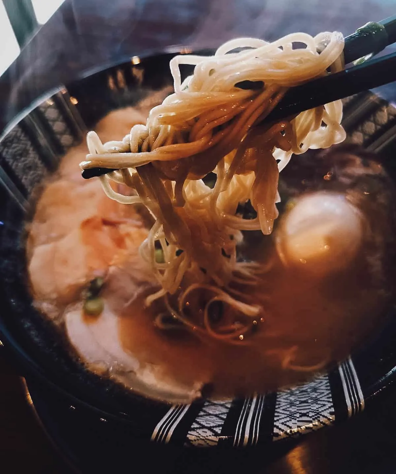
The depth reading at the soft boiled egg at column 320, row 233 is 12.9 inches.
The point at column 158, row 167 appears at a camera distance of 10.0 inches.
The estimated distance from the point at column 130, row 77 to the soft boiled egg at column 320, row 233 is 5.4 inches.
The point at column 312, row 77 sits 9.6 inches from the camera.
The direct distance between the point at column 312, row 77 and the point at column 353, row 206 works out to 4.3 inches.
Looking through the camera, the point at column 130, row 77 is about 14.2 inches away.
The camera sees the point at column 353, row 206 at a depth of 13.2 inches.
